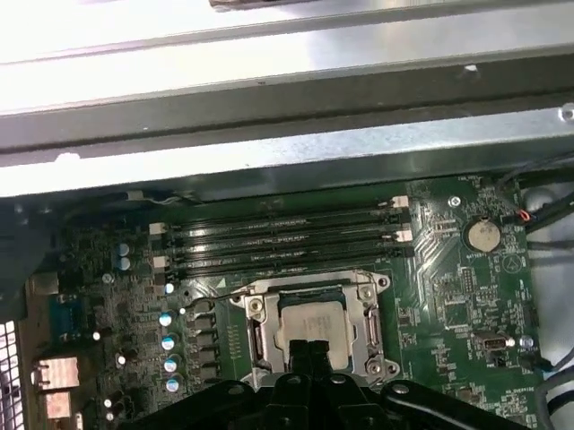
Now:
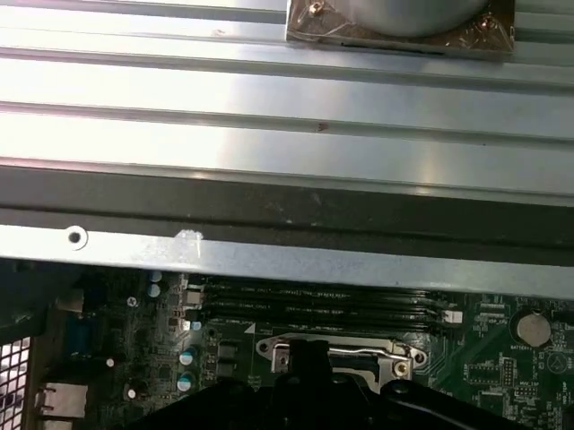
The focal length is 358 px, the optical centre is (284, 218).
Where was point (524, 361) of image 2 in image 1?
[481, 267]
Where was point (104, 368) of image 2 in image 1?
[92, 342]
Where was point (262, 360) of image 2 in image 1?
[237, 309]
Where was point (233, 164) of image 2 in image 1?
hidden
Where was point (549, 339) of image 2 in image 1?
[500, 242]
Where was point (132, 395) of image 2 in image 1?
[122, 361]
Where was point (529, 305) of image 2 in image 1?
[478, 215]
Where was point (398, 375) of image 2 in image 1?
[364, 300]
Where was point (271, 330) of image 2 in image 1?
[240, 281]
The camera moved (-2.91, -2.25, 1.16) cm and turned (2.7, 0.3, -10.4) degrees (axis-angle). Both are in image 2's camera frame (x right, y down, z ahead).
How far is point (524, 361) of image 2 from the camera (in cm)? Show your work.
Match in image 1: (481, 267)
Lens distortion: small
With the camera's turn undone = (481, 267) rotated by (-2.7, -0.3, 10.4) degrees = (467, 319)
Disparity in x = 467 - 524 = -57 px
Pixels from centre = 467 - 284 = 183 px
Depth = (focal length * move right - pixels from centre * move ahead) / disparity = (358 * (-2.91) - 183 * 1.16) / (-57) = (-1041.78 - 212.28) / (-57) = -1254.06 / (-57) = 22.0 cm
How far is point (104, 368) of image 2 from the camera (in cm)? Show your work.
Match in image 1: (92, 342)
Lens distortion: small
With the camera's turn undone = (92, 342) rotated by (-2.7, -0.3, 10.4) degrees = (65, 324)
Disparity in y = 324 - 368 = -44 px
Pixels from centre = 324 - 218 = 106 px
Depth = (focal length * move down - pixels from centre * move ahead) / disparity = (358 * (-2.25) - 106 * 1.16) / (-44) = (-805.5 - 122.96) / (-44) = -928.46 / (-44) = 21.1 cm
